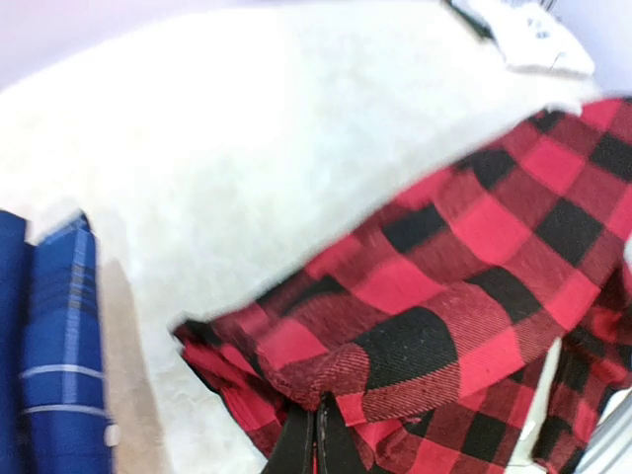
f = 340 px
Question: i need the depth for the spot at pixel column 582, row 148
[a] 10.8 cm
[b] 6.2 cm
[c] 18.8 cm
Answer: c

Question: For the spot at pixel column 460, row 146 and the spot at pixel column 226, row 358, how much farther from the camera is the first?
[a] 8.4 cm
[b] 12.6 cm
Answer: b

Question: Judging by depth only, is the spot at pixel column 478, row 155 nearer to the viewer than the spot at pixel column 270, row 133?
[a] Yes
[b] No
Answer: a

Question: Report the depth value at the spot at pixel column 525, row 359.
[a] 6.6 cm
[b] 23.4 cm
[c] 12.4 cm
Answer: c

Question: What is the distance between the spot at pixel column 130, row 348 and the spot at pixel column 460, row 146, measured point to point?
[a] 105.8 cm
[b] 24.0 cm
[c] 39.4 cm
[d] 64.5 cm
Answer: c

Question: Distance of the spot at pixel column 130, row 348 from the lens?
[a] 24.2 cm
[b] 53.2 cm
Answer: a

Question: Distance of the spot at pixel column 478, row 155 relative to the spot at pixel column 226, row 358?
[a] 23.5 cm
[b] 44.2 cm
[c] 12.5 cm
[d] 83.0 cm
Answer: a

